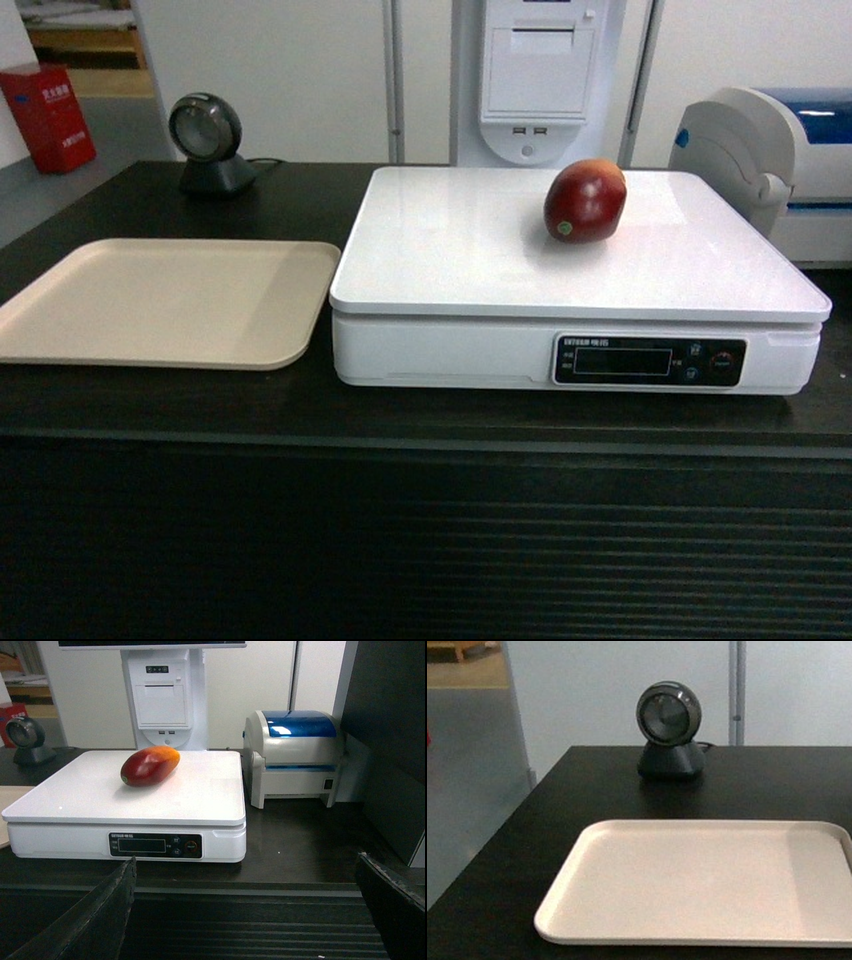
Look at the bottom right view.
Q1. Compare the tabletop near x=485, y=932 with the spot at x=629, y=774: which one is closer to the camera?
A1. the tabletop near x=485, y=932

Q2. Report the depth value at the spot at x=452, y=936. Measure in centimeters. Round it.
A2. approximately 47 centimeters

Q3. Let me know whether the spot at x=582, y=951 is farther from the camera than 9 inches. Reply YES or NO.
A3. YES

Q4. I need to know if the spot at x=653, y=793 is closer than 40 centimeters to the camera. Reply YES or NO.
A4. NO

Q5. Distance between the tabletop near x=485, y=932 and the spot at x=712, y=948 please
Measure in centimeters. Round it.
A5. approximately 20 centimeters

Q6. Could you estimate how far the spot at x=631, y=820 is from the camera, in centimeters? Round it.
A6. approximately 62 centimeters

